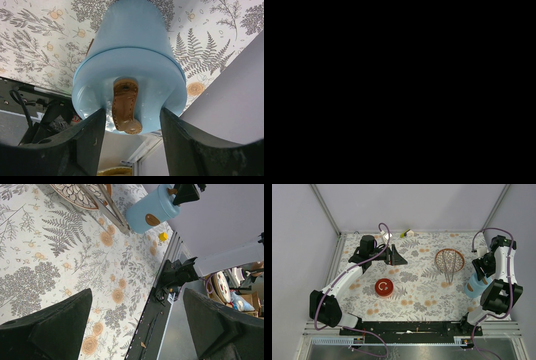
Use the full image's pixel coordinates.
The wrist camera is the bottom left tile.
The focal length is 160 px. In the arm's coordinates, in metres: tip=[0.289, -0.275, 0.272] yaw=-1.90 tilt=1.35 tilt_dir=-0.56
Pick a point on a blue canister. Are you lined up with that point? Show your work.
Blue canister: at (149, 209)
Going straight down, the gripper lands at: (46, 315)
Offset right in the image ≈ 0.198 m
Offset up in the image ≈ 0.333 m
Image right, in the arm's axes = (cos(yaw), sin(yaw)) = (cos(-1.90), sin(-1.90)) = (-0.323, -0.946)
Image up, in the arm's axes = (-sin(yaw), cos(yaw)) = (0.946, -0.323)
Move = offset right * image right + offset up * image up = 0.198 * (-0.323, -0.946) + 0.333 * (0.946, -0.323) = (0.251, -0.295) m
Target = tip + move = (0.289, -0.275) + (0.251, -0.295) = (0.540, -0.570) m
Length of the move = sqrt(0.251^2 + (-0.295)^2) = 0.387 m
Lined up (within 0.02 m)? 0.387 >= 0.02, so no
